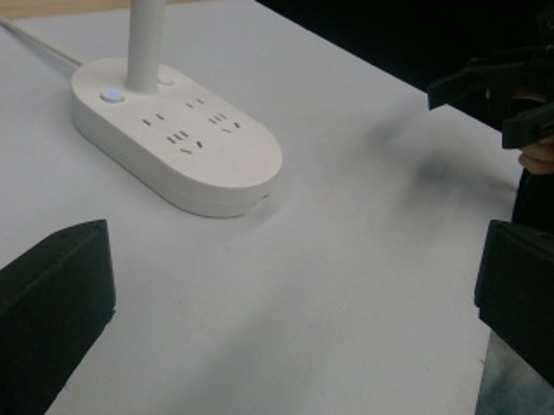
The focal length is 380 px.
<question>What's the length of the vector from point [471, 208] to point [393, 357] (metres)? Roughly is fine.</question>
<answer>About 0.21 metres</answer>
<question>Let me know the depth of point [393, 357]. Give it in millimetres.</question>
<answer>About 228 millimetres</answer>
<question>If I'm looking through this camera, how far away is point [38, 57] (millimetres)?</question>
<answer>About 326 millimetres</answer>
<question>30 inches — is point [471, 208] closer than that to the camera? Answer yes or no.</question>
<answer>Yes</answer>
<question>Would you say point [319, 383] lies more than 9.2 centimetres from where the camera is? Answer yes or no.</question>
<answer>Yes</answer>
